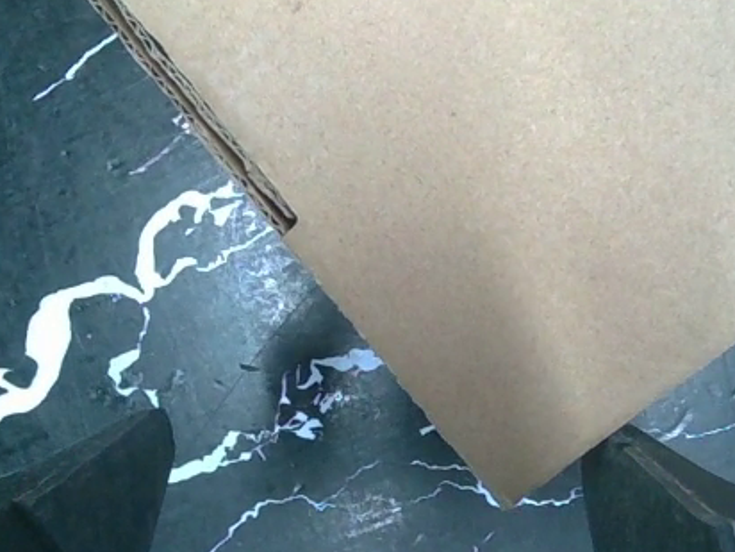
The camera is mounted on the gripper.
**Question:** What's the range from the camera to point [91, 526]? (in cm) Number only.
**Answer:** 11.2

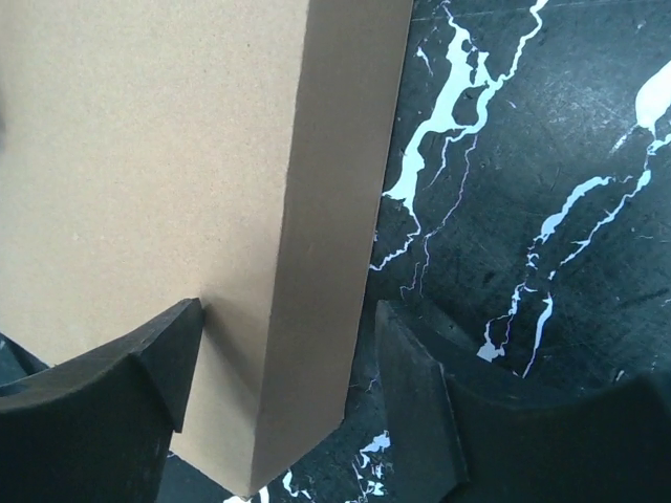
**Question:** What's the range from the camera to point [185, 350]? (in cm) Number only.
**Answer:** 12.0

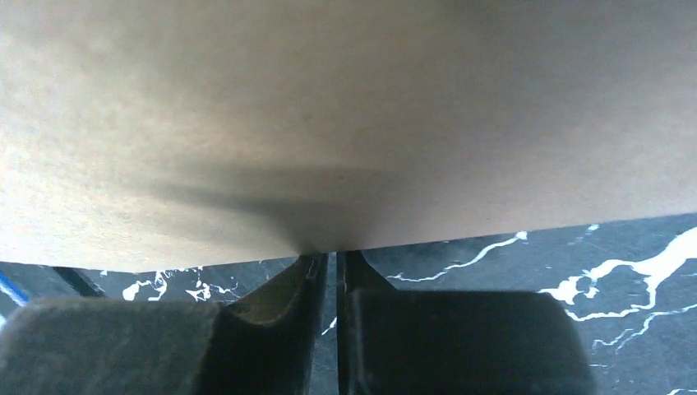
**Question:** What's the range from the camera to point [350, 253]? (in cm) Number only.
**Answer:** 11.9

